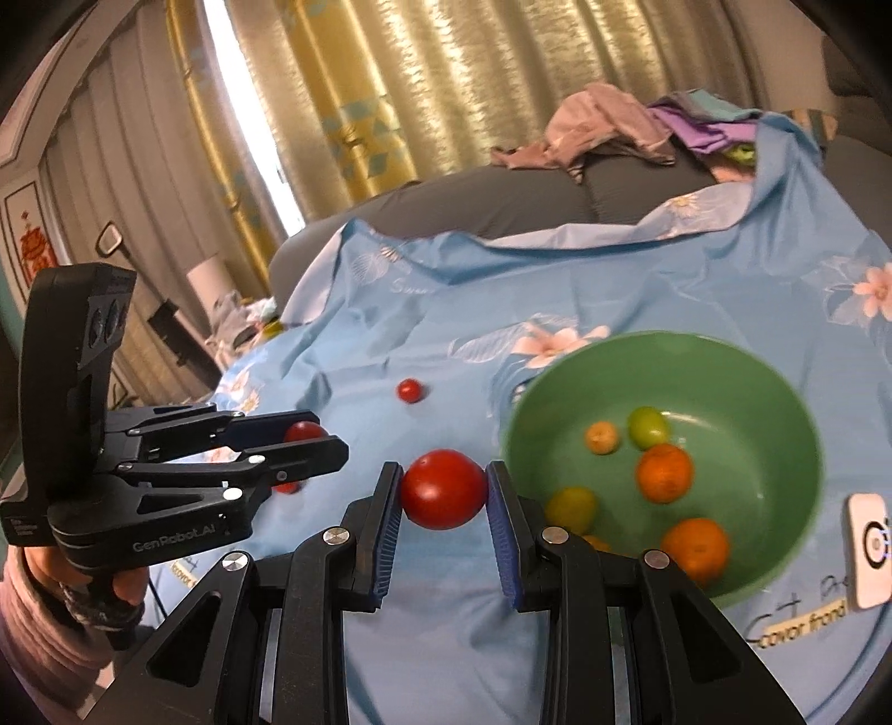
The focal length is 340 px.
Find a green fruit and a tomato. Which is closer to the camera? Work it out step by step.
Green fruit: pixel (648, 426), depth ≈ 22.1 cm
Tomato: pixel (444, 489), depth ≈ 10.7 cm
Compare the depths: 10.7 < 22.1
Closer to the camera: tomato
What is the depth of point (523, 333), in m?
0.363
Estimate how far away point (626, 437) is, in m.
0.245
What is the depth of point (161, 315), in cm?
106.0
